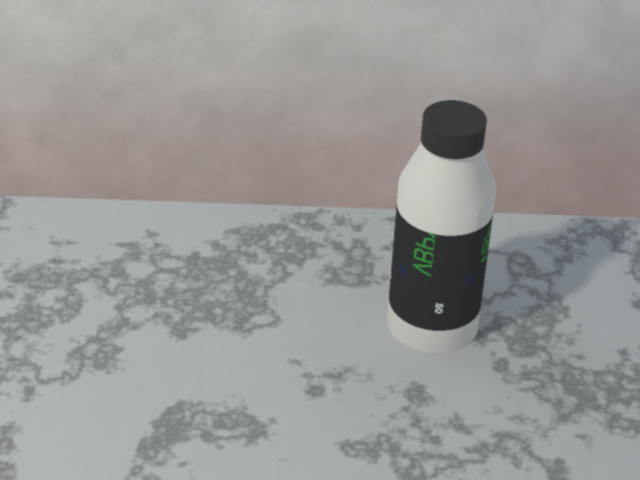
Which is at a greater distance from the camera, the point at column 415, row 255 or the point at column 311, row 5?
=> point at column 311, row 5
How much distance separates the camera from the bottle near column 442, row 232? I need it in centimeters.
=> 76.4
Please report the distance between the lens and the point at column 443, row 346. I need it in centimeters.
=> 81.0
